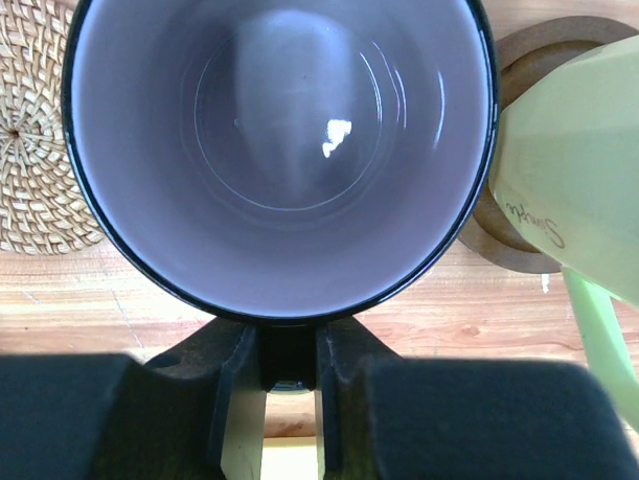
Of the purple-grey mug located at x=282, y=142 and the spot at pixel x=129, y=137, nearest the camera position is the spot at pixel x=129, y=137.
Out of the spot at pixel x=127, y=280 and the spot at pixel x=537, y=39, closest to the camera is the spot at pixel x=537, y=39.
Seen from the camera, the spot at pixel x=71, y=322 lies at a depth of 19cm.
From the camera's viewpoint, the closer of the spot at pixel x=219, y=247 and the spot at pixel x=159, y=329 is the spot at pixel x=219, y=247.
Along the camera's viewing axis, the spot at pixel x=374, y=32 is 12cm out.
